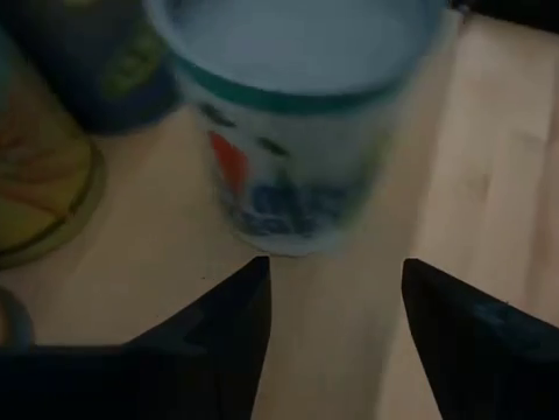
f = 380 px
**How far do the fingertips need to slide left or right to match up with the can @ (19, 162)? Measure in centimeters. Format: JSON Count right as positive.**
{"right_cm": -9.5}

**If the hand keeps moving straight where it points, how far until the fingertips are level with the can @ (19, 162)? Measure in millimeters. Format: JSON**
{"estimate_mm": 11}

